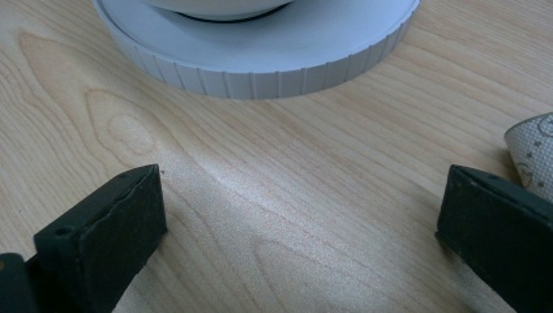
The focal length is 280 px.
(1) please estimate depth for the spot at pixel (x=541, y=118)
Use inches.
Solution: Roughly 3.6 inches from the viewpoint.
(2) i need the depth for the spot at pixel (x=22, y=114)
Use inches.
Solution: About 4.6 inches from the camera.
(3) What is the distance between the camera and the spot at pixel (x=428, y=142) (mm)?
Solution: It's about 110 millimeters away.
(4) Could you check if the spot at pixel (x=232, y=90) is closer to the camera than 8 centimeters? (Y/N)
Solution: N
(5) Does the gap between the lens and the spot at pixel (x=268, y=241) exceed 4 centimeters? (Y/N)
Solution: Y
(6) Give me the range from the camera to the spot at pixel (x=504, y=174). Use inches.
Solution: About 4.1 inches from the camera.
